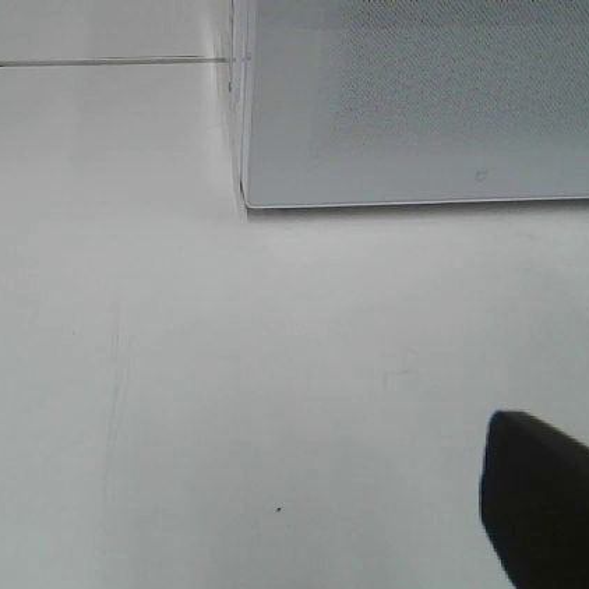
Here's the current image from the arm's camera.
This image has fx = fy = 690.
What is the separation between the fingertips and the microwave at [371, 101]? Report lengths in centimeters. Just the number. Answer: 39.2
